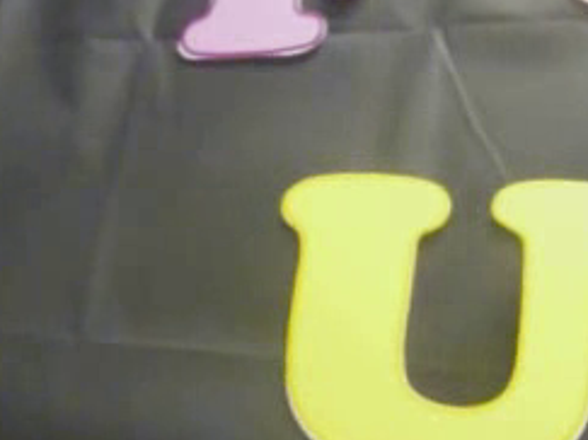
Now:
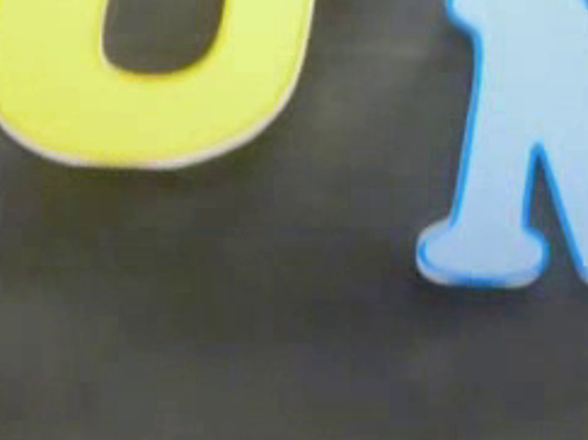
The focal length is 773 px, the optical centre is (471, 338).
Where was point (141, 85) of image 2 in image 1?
[445, 413]
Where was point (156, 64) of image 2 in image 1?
[457, 392]
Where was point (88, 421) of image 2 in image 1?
out of view
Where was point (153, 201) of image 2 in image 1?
out of view
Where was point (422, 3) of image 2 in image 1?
out of view
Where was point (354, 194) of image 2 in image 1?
out of view
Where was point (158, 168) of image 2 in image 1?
out of view
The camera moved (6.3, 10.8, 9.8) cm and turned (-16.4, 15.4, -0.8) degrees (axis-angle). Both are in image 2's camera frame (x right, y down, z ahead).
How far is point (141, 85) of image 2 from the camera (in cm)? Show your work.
Same point in image 1: (445, 413)
Lens distortion: too large to triangulate
Estimated depth: about 58.5 cm
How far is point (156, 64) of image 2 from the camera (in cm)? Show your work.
Same point in image 1: (457, 392)
Lens distortion: too large to triangulate
Estimated depth: about 59.5 cm
